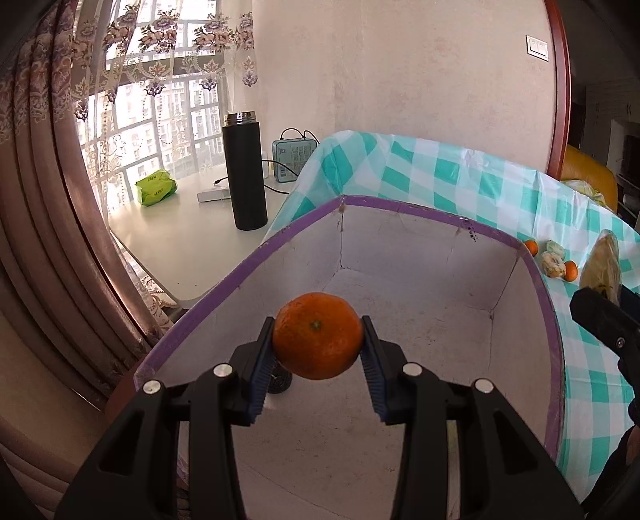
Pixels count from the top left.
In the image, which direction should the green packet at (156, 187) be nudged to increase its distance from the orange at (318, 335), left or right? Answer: Left.
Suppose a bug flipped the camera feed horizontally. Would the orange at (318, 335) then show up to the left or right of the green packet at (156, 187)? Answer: Left.
